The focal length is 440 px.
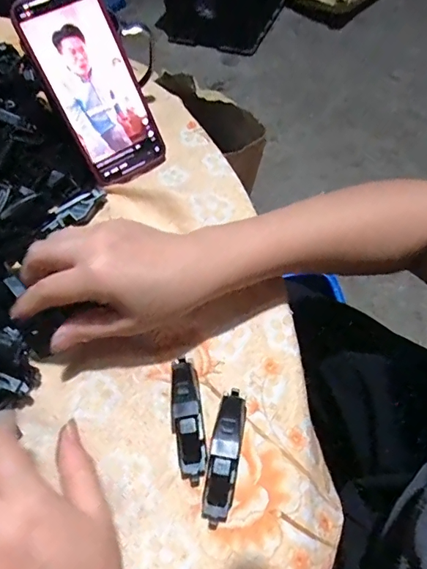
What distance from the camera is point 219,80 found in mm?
1553

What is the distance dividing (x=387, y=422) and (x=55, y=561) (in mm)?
336

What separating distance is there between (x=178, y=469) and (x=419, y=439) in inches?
10.18

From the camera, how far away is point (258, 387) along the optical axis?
317 mm

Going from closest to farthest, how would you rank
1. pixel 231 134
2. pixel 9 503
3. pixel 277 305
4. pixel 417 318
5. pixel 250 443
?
pixel 9 503
pixel 250 443
pixel 277 305
pixel 417 318
pixel 231 134

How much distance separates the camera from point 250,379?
1.048 ft

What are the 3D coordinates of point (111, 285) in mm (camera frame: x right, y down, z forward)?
(-63, 1, 269)

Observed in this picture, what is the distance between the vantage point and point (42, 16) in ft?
1.142

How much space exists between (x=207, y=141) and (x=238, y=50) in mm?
1259

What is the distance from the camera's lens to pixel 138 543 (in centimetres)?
27.3

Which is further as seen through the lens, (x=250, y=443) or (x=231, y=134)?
(x=231, y=134)

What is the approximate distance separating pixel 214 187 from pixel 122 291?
17.6 cm

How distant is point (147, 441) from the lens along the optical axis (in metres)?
0.302

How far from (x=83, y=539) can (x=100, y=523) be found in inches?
0.65

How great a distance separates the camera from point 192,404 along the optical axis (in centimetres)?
29.4

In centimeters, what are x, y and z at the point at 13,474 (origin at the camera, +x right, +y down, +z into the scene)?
(-9.9, 9.4, 21.8)

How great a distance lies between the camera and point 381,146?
1413 millimetres

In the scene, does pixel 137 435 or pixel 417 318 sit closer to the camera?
pixel 137 435

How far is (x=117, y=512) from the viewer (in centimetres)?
28.0

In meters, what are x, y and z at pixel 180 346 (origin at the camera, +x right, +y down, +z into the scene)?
(-0.025, 0.046, 0.332)

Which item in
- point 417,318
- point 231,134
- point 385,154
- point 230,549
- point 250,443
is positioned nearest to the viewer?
point 230,549

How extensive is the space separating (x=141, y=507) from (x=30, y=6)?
1.263ft

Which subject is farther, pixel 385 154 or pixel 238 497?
pixel 385 154
